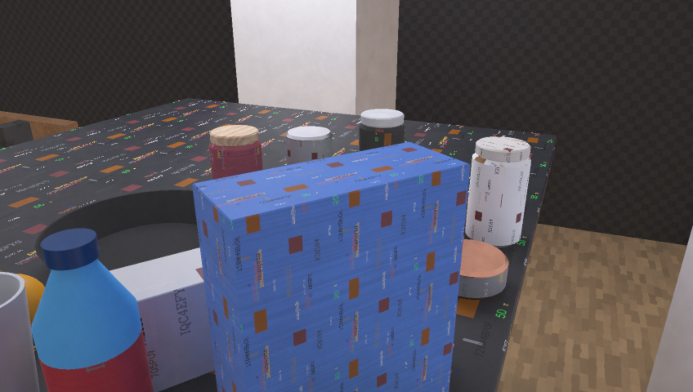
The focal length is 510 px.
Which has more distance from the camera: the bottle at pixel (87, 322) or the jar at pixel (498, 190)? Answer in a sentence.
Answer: When the jar at pixel (498, 190) and the bottle at pixel (87, 322) are compared by camera distance, the farther is the jar.
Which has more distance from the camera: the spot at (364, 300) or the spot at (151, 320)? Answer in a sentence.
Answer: When the spot at (151, 320) and the spot at (364, 300) are compared by camera distance, the farther is the spot at (151, 320).
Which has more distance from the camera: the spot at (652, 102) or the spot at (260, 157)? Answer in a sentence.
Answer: When the spot at (260, 157) and the spot at (652, 102) are compared by camera distance, the farther is the spot at (652, 102).
